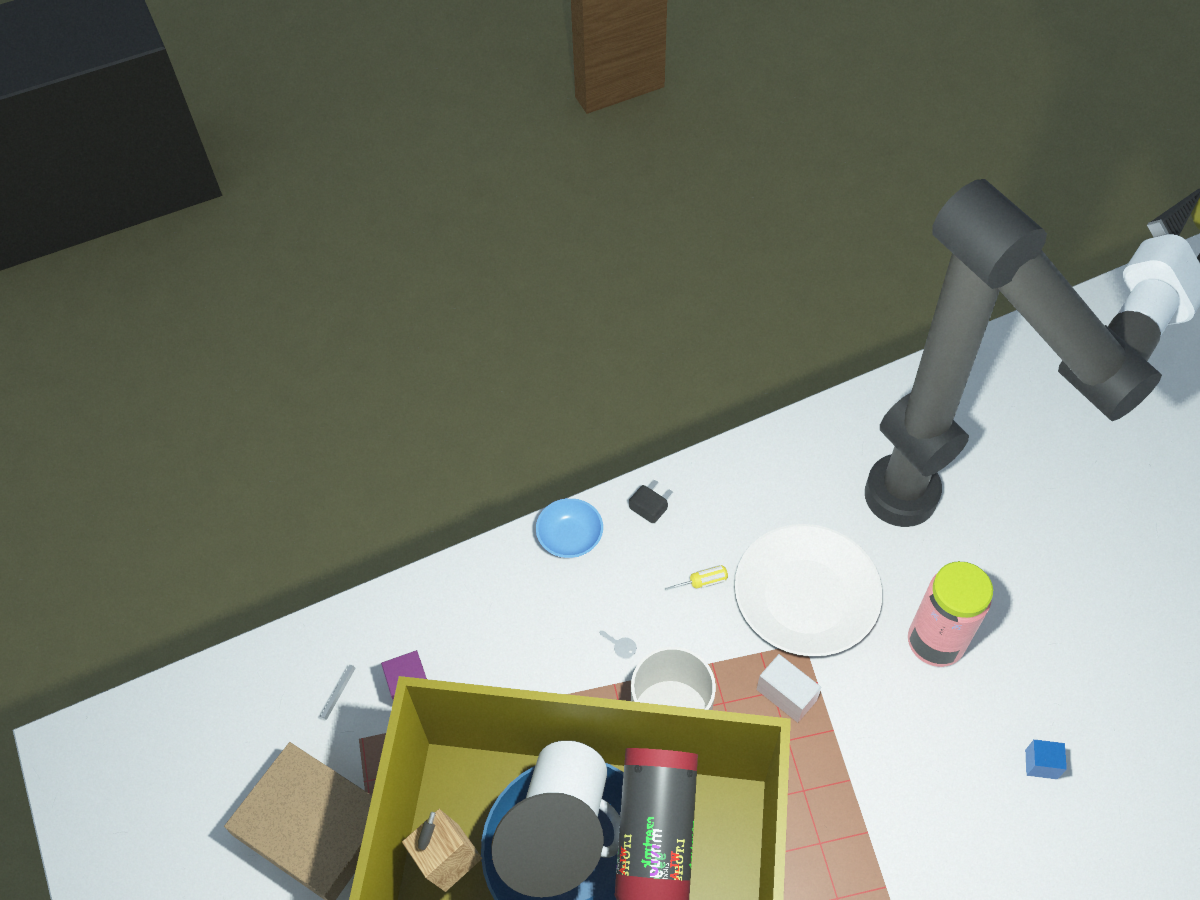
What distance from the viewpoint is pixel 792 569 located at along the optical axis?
1.445 metres

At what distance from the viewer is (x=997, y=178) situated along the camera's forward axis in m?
2.736

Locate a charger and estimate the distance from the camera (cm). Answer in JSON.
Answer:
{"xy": [649, 502], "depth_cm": 147.5}

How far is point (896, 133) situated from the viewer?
2.817 m

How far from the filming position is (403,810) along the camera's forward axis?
1242 mm

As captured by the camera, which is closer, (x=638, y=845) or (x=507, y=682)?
(x=638, y=845)

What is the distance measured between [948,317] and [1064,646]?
1.481 feet

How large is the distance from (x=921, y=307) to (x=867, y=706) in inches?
53.85

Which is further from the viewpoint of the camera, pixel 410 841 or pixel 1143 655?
pixel 1143 655

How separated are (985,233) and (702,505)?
1.781 feet

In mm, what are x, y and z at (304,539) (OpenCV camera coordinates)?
(-544, 165, 2279)

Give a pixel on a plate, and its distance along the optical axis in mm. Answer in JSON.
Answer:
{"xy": [808, 590], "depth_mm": 1430}

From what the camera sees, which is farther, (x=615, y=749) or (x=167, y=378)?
(x=167, y=378)

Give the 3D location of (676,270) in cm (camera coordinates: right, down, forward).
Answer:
(16.1, -37.9, 261.0)

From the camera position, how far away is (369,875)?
1123 mm

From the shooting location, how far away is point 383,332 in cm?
253.6

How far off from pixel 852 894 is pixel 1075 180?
6.479ft

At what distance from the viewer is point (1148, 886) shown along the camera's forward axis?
125.0 centimetres

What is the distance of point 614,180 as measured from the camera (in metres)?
2.755
